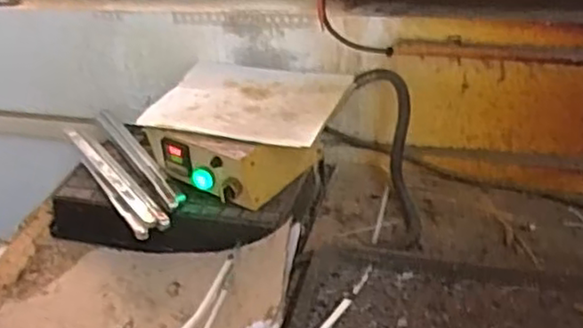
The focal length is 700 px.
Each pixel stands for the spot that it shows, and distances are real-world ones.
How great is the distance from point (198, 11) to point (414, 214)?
45.0 cm

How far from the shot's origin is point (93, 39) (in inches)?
45.60

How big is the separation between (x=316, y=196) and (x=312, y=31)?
0.245 m

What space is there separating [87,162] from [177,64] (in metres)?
0.225

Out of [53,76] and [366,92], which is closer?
[366,92]

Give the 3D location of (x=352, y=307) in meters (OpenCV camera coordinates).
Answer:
(0.069, 0.163, 0.811)

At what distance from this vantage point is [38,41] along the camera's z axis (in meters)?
1.214

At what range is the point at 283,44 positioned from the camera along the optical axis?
3.443ft

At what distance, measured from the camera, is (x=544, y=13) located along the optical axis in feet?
3.004

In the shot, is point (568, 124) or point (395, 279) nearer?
point (395, 279)

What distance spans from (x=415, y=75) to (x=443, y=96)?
0.052m

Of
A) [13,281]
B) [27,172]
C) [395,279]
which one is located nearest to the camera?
[395,279]

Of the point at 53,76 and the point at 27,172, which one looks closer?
the point at 53,76

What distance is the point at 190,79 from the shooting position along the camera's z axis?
3.459 feet

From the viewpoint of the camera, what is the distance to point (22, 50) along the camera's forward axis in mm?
1244

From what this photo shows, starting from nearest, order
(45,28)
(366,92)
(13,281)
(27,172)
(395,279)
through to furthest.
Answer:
(395,279) < (13,281) < (366,92) < (45,28) < (27,172)

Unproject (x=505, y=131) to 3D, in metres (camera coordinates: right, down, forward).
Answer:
(0.306, -0.048, 1.025)

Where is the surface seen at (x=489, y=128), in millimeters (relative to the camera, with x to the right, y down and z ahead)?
(286, -52, 1027)

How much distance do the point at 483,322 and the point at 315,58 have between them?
1.474 ft

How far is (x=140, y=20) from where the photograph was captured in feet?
3.622

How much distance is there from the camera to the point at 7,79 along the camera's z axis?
128.5cm

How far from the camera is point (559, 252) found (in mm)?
895

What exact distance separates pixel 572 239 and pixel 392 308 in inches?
10.68
